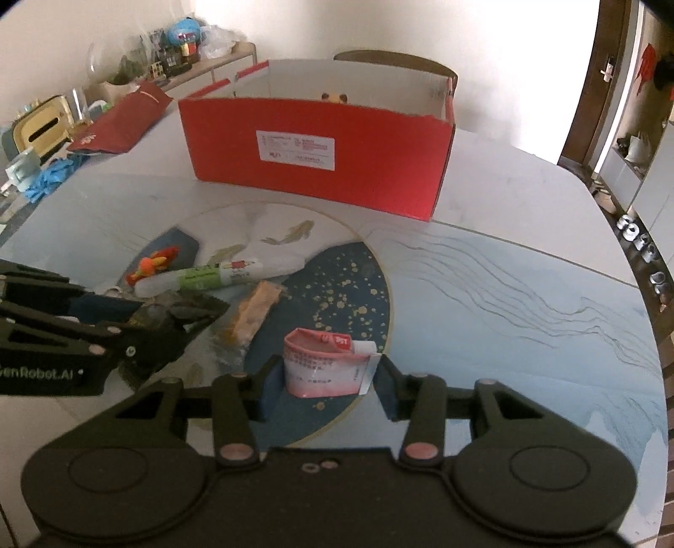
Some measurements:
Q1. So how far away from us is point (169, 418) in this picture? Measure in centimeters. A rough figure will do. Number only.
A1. 6

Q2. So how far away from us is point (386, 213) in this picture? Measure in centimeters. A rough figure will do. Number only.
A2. 30

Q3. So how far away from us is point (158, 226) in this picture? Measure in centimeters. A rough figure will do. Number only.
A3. 29

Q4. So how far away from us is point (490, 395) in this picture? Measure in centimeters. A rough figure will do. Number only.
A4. 8

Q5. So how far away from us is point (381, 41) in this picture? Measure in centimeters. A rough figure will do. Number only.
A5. 85

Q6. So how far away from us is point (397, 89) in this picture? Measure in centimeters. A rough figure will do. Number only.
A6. 36

